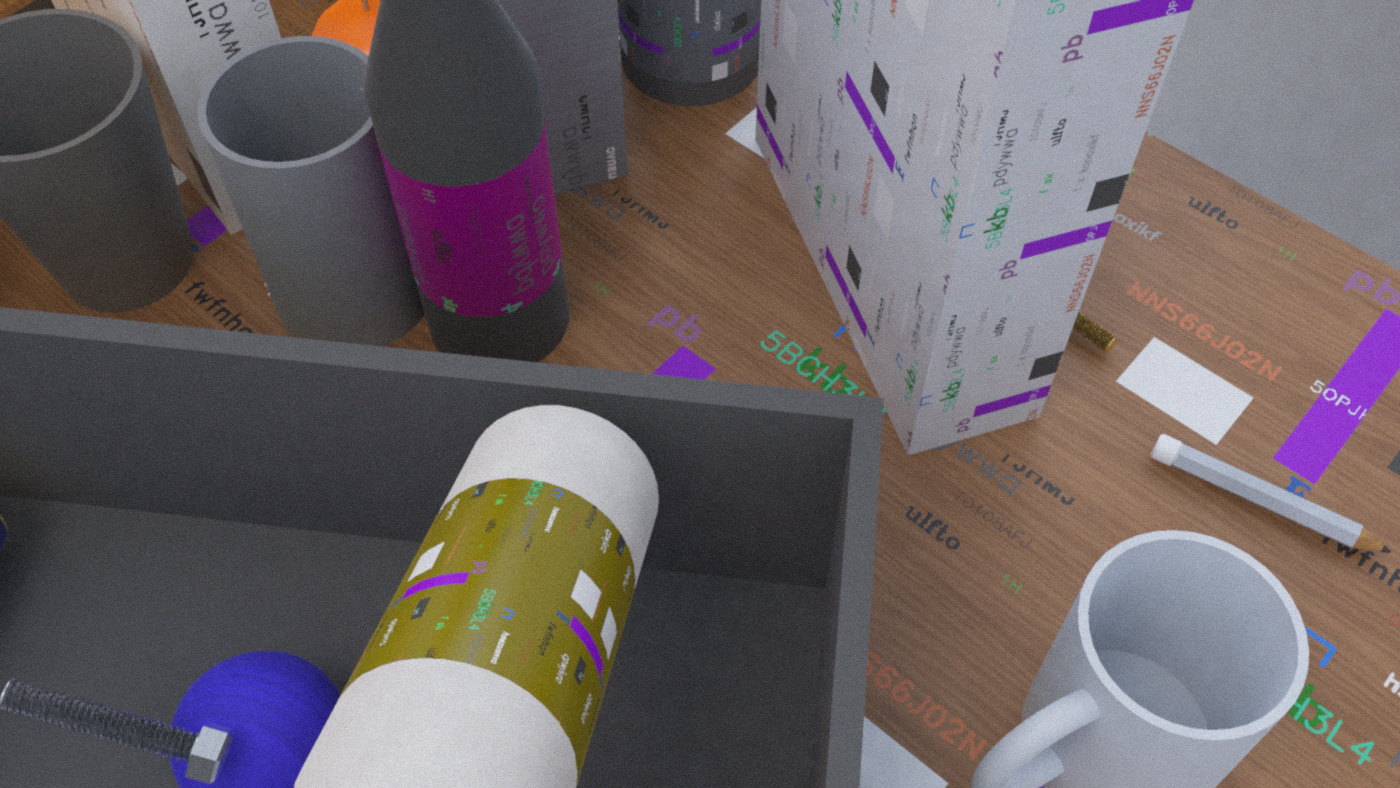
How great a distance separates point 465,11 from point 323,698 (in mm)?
226

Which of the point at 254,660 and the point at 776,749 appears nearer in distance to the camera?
the point at 254,660

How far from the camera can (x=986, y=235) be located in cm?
44.8

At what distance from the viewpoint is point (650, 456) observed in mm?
457

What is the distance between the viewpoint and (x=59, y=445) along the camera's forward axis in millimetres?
503

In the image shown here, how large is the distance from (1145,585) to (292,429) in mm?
291

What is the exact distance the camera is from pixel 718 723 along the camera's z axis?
49.2 centimetres

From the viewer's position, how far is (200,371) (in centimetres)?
44.8

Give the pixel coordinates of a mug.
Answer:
[1168,656]

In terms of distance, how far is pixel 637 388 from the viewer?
0.43 m

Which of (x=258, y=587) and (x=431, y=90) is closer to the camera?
(x=431, y=90)

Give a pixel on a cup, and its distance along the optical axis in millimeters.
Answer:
(97, 179), 526 millimeters

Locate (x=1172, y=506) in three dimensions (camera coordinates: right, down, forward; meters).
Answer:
(0.184, 0.044, 0.543)

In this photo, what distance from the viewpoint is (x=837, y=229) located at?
0.57m

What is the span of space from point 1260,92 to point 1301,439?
1.17m

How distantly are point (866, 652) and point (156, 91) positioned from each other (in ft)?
1.27

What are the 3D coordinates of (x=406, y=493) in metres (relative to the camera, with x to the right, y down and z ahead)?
(-0.105, 0.036, 0.500)

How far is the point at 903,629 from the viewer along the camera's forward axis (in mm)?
515

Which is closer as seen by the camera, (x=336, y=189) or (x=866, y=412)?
(x=866, y=412)
